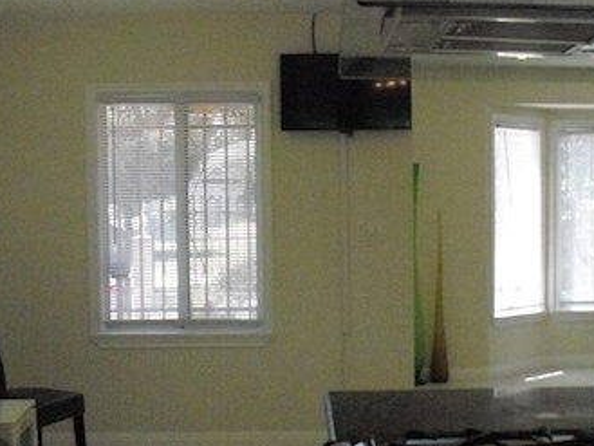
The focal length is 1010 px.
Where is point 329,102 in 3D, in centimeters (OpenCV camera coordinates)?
(18, -66, 560)

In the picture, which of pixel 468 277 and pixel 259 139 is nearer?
pixel 259 139

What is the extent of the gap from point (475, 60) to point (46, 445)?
4.22 meters

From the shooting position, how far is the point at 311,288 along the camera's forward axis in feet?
18.9

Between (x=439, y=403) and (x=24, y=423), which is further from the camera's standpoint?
(x=24, y=423)

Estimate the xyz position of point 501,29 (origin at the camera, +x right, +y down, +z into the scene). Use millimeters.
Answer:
(429, -406, 2131)

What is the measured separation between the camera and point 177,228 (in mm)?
5875

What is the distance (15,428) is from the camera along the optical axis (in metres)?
4.18

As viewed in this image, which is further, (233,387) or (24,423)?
(233,387)

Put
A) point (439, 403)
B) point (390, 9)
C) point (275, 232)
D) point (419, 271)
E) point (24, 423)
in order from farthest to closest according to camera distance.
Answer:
point (419, 271), point (275, 232), point (24, 423), point (439, 403), point (390, 9)

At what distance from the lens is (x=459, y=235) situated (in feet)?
25.8

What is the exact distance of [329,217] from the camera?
5739 mm

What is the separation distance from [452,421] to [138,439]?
377 cm

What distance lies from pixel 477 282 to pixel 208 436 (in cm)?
295

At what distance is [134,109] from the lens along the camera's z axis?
5.90 metres

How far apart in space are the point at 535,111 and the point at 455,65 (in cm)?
624

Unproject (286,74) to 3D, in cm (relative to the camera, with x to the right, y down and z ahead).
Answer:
(-6, -81, 566)

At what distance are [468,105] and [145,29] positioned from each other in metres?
2.99

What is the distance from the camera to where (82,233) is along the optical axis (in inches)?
231

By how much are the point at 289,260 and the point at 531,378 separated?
312cm

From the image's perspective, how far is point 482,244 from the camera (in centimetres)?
789

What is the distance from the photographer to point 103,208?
5.89 m

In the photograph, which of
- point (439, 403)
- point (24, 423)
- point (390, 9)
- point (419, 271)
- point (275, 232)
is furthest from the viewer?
point (419, 271)
